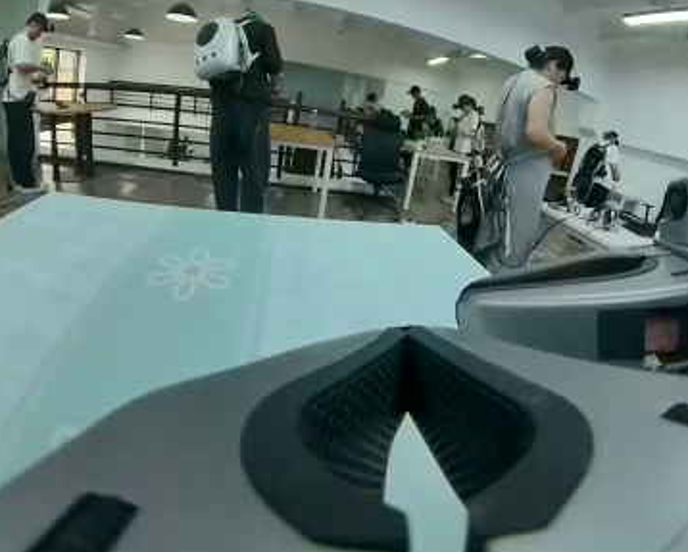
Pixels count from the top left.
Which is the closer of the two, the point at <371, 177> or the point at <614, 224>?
point at <614, 224>
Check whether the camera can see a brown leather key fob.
No.
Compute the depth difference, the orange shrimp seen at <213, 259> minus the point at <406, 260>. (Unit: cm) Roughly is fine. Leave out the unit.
No orange shrimp in this image.
